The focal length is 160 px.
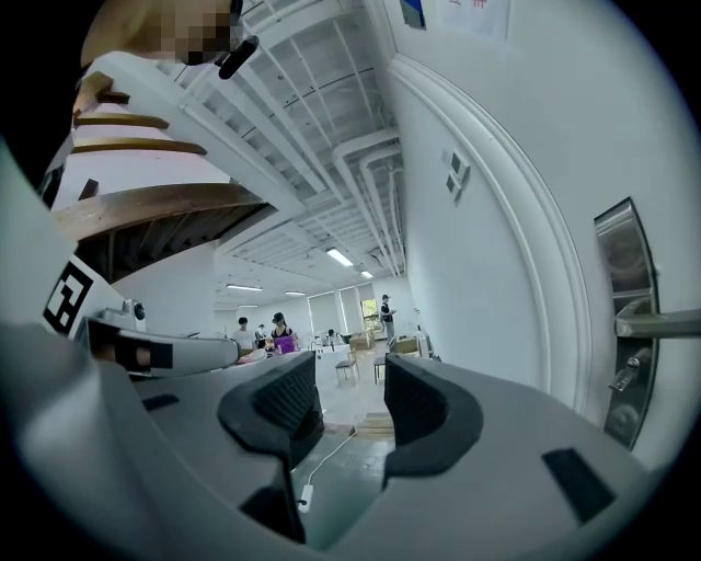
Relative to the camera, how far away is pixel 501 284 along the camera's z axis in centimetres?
39.3

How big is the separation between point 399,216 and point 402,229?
518 mm

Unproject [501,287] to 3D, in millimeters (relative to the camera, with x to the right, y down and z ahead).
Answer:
(454, 40, 394)

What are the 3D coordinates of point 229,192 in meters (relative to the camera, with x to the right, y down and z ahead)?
(-0.985, -0.672, 1.094)

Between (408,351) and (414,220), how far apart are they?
2.293 meters

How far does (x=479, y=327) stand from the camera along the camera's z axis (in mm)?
614

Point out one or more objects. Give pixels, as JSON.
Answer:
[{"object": "small key", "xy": [624, 378]}, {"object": "door handle", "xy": [623, 319]}]

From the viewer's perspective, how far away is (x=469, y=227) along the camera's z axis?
1.704 feet

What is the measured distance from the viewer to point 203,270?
185.9 centimetres

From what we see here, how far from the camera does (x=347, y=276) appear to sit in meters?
4.220

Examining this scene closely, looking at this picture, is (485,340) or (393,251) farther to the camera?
(393,251)

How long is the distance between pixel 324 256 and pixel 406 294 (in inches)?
89.33

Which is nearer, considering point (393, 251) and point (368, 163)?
point (368, 163)

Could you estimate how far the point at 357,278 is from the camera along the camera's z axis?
4231mm

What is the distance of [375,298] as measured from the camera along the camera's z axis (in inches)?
165.12

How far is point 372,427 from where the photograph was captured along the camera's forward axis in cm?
137.9

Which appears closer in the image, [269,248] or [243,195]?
[243,195]

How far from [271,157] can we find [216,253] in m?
1.766
